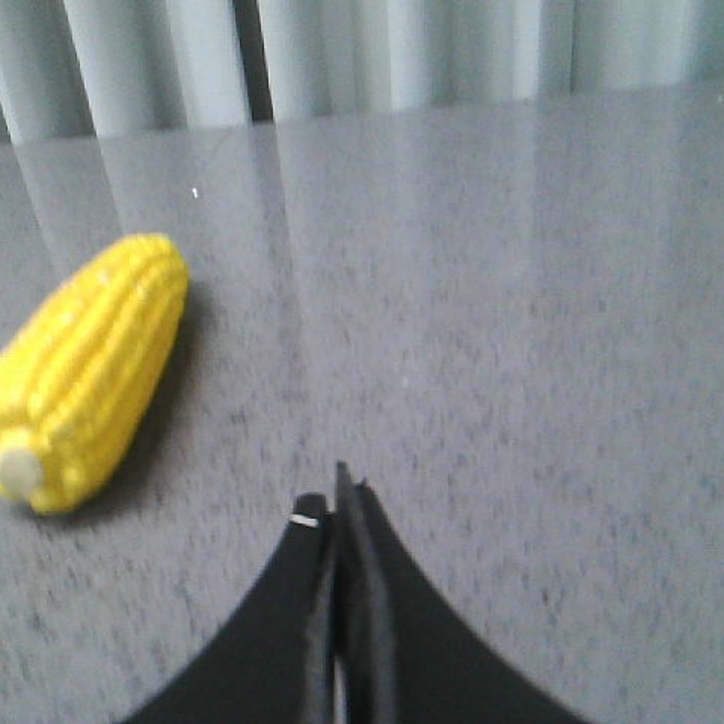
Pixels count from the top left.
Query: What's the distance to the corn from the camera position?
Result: 0.221 metres
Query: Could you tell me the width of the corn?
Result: 0.049 metres
